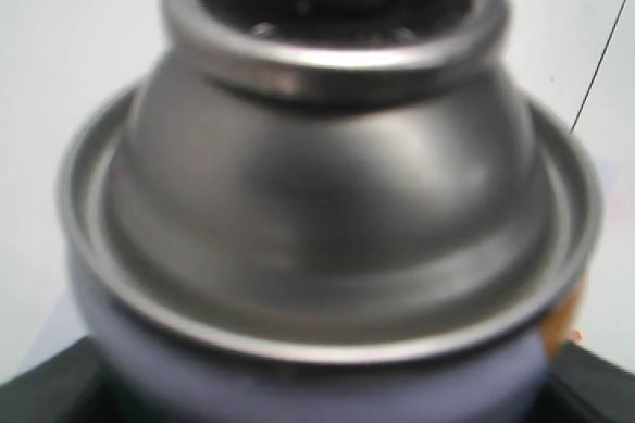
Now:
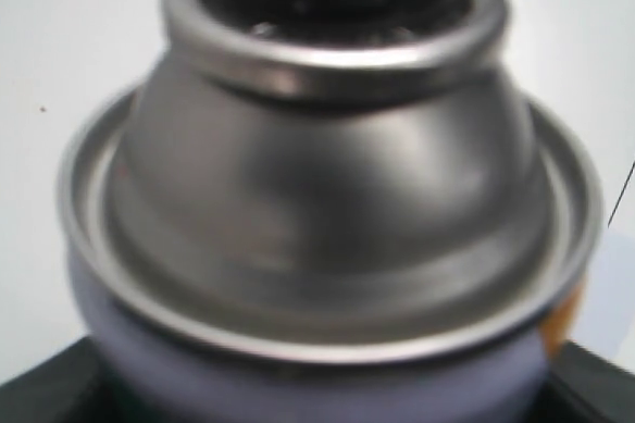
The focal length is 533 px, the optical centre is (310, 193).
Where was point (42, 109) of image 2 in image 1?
out of view
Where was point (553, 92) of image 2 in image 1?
out of view
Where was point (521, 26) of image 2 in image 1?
out of view
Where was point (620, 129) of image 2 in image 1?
[587, 28]
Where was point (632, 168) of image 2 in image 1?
[600, 68]
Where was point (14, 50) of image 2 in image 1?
out of view
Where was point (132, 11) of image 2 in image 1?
out of view
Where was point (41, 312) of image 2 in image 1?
out of view
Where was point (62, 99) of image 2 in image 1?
out of view
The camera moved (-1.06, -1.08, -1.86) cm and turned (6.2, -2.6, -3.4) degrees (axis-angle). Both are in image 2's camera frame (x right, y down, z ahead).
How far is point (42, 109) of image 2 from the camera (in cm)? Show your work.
In image 1: out of view, so can't triangulate
Depth ~ 33.2 cm
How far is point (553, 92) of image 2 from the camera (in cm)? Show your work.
In image 1: out of view, so can't triangulate
Depth ~ 31.3 cm
